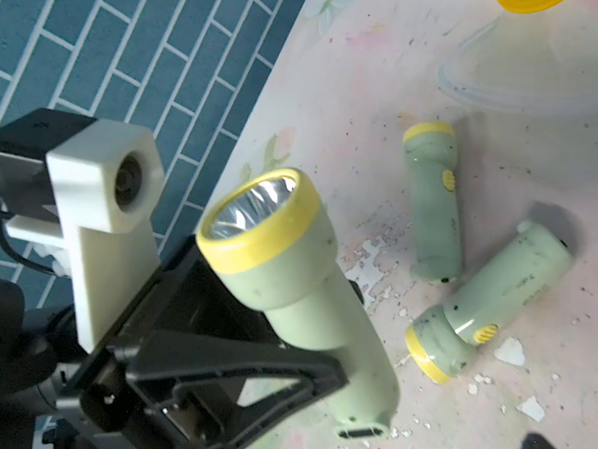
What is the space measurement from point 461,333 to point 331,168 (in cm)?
25.0

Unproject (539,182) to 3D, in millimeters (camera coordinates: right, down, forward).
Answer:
(182, -30, 289)

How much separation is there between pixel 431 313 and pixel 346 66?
326 mm

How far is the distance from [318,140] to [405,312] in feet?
0.780

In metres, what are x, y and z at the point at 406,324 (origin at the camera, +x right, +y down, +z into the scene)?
(0.093, 0.079, 0.343)

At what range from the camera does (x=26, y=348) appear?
8.19 inches

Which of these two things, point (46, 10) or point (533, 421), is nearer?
point (533, 421)

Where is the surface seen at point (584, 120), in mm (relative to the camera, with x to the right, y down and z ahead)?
(211, -72, 276)

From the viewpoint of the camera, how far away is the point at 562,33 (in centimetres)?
30.5

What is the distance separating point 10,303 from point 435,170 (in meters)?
0.275

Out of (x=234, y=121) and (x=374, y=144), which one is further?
(x=234, y=121)

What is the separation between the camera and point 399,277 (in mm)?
361

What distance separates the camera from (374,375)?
17.5 centimetres

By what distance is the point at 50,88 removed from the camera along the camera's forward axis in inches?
22.35

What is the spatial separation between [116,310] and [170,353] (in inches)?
1.46

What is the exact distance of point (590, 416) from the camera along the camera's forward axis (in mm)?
231

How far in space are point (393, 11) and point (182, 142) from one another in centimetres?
37.4

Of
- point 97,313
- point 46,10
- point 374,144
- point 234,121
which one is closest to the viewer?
point 97,313

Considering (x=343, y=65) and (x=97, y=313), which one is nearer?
(x=97, y=313)

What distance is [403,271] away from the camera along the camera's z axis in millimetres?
360

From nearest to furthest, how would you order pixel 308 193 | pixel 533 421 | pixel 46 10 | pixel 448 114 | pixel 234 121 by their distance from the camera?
1. pixel 308 193
2. pixel 533 421
3. pixel 448 114
4. pixel 46 10
5. pixel 234 121

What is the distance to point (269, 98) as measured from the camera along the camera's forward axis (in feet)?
2.027

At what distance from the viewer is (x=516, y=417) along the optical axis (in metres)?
0.262
